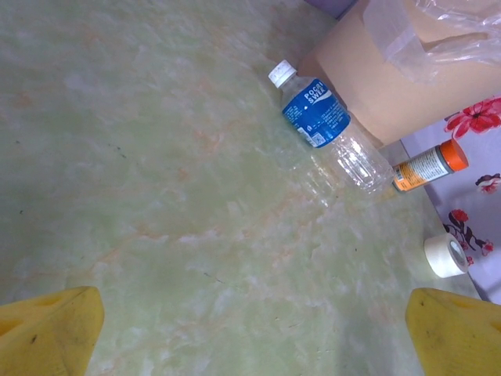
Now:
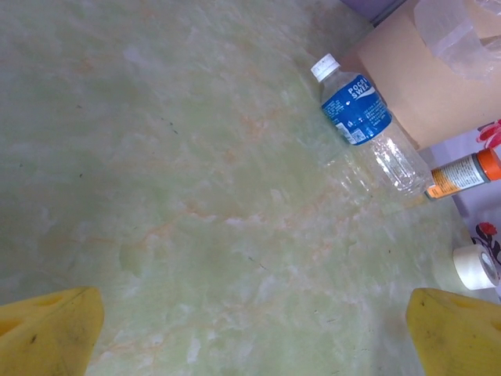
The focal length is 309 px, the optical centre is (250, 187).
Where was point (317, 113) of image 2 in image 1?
[278, 118]
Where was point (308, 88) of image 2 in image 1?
[267, 94]
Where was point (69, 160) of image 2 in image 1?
[7, 198]
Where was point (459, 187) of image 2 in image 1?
[425, 179]
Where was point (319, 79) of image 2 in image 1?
[277, 85]
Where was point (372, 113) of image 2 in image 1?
[329, 117]
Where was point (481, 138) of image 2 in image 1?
[448, 127]
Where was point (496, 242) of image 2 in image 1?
[468, 228]
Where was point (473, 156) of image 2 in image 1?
[436, 148]
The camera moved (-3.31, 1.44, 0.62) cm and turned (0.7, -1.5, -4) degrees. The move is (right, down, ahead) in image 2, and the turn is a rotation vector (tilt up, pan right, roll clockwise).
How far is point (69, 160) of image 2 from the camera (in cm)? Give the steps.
Match in image 1: (7, 198)
Lens distortion: small
Corrected for the turn = (7, 198) rotated by (-0.7, 1.5, 4) degrees = (19, 185)
Disparity in x = 19 - 69 = -50 px
Pixels from centre = 19 - 250 = -231 px
Depth = (focal length × move right - pixels from centre × move ahead) / disparity = (309 × (-3.31) - (-231) × 0.62) / (-50) = (-1022.79 - (-143.22)) / (-50) = -879.57 / (-50) = 17.6 cm
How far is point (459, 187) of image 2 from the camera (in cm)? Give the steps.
Match in image 1: (425, 179)
Lens distortion: small
Corrected for the turn = (425, 179) rotated by (-0.7, 1.5, 4) degrees = (436, 195)
Disparity in x = 436 - 459 = -23 px
Pixels from centre = 436 - 250 = 186 px
Depth = (focal length × move right - pixels from centre × move ahead) / disparity = (309 × (-3.31) - 186 × 0.62) / (-23) = (-1022.79 - 115.32) / (-23) = -1138.11 / (-23) = 49.5 cm
